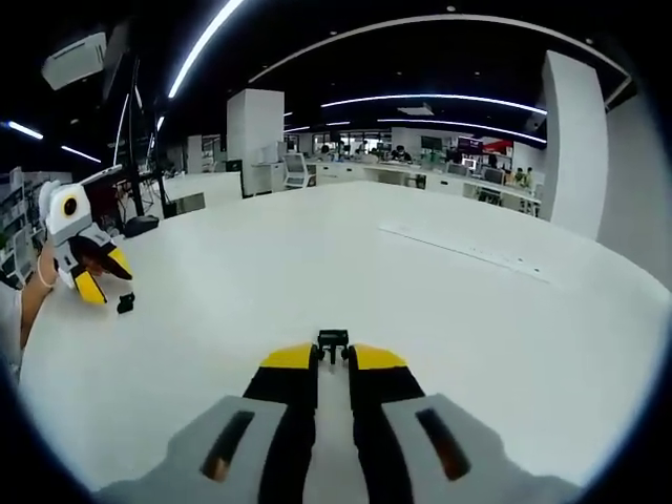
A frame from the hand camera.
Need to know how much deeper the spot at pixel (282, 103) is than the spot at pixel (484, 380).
about 4487 millimetres
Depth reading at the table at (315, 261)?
about 246 millimetres
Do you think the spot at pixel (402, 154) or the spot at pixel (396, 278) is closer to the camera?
the spot at pixel (396, 278)
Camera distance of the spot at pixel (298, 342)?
about 139 millimetres
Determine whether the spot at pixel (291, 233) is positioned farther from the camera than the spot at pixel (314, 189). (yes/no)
no
